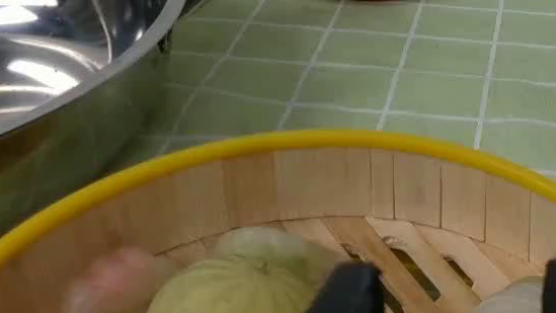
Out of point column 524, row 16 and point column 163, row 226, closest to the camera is point column 163, row 226.
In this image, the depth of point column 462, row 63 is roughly 440 millimetres.
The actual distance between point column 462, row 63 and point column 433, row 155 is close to 143 millimetres.
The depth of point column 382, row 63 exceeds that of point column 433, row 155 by 138 millimetres.
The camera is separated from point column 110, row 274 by 296 millimetres.
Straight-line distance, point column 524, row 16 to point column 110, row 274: 271 millimetres.
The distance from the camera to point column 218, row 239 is 314 millimetres.
